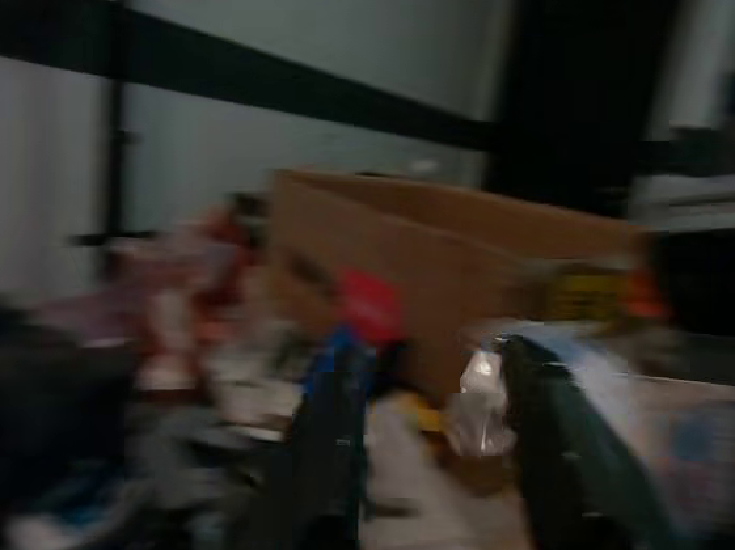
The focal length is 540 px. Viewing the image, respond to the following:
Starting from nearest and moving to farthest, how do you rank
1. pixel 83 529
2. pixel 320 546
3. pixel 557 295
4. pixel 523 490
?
pixel 320 546 < pixel 523 490 < pixel 83 529 < pixel 557 295

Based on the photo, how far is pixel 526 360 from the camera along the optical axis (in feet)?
0.310

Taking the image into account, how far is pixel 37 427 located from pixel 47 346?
40mm

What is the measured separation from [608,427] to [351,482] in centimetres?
3.9

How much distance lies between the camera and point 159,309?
353 millimetres

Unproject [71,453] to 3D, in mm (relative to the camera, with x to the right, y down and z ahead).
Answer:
(-138, 84, 254)

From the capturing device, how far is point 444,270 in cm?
36.9

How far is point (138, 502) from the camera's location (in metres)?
0.256

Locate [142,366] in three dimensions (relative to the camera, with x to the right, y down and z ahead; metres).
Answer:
(-0.120, 0.049, 0.290)

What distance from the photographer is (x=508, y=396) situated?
0.100 m

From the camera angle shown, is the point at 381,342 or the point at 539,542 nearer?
the point at 539,542

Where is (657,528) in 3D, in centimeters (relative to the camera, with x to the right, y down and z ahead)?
(3.5, 3.0, 6.3)

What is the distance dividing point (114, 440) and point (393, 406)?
17.3 centimetres

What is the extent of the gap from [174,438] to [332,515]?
0.255 metres

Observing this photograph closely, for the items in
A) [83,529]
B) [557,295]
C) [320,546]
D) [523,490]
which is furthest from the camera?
[557,295]

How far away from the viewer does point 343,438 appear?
7.5cm

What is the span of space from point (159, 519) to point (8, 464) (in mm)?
69

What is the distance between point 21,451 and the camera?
0.240 meters

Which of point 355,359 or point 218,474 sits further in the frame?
point 218,474

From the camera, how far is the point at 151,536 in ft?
0.801

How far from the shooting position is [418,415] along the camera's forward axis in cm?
37.0

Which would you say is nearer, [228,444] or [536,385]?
[536,385]

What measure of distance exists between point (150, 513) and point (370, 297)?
0.740 ft
